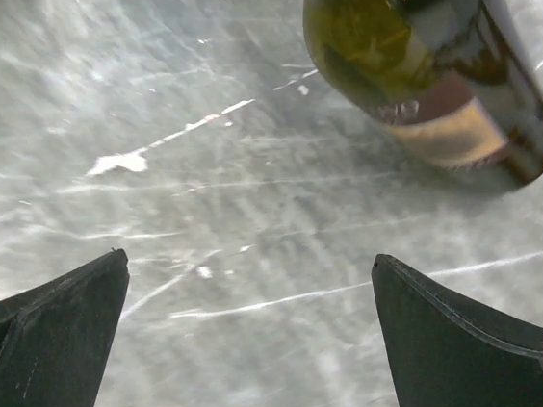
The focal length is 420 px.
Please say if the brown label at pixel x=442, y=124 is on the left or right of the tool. right
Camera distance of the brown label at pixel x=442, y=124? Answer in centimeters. 19.0 centimetres
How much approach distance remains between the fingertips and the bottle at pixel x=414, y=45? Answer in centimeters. 6.8 centimetres
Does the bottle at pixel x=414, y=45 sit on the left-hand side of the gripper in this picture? no
